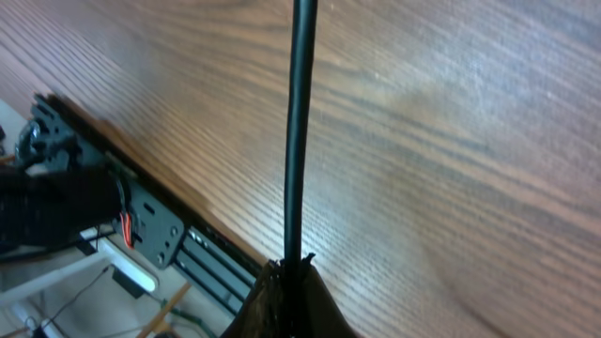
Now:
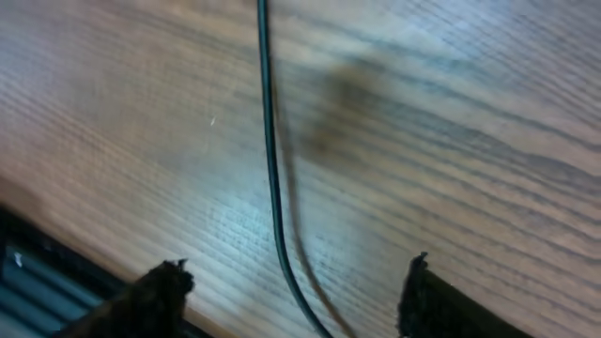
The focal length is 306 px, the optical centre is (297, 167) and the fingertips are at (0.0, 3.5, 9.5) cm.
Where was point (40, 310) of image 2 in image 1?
[213, 278]
